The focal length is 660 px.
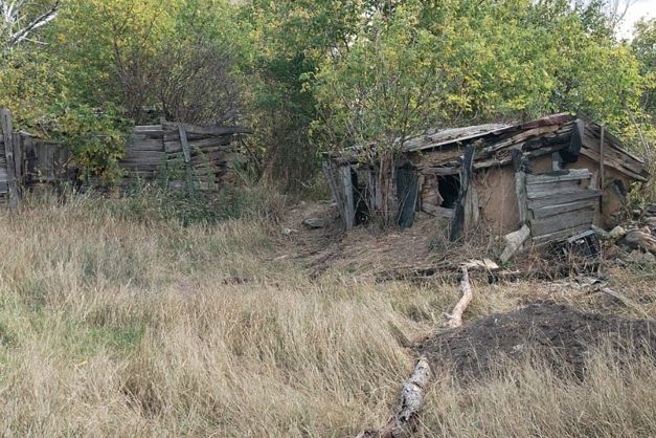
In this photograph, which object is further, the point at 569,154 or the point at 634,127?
the point at 634,127

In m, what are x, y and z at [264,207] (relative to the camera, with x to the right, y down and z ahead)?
(-1.37, -0.24, 14.14)

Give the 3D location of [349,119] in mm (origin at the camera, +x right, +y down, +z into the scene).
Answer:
(379, -1732, 11570)

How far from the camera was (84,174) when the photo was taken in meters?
13.5

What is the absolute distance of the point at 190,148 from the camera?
1449 centimetres

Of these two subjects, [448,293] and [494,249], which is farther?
[494,249]

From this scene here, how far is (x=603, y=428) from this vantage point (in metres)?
3.95

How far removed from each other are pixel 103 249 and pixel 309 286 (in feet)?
11.4

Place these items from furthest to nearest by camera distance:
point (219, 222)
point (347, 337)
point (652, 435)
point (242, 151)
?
1. point (242, 151)
2. point (219, 222)
3. point (347, 337)
4. point (652, 435)

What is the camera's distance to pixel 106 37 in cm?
1442

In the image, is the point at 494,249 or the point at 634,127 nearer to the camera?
the point at 494,249

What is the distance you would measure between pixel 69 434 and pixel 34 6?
91.1 feet

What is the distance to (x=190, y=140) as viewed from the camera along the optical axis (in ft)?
47.8

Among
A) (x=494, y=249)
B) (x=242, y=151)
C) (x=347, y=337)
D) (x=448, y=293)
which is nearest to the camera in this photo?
(x=347, y=337)

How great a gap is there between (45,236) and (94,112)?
4.45 meters

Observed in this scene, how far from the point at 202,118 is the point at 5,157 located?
15.3ft

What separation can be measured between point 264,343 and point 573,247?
5290 millimetres

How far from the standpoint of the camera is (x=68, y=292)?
23.8 feet

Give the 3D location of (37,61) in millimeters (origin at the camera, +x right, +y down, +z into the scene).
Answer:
(-6672, -3613, 14856)

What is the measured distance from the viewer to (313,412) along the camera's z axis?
14.0ft

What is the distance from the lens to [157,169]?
46.5 feet

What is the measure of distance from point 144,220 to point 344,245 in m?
3.97

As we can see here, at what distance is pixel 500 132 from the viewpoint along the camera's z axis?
986cm
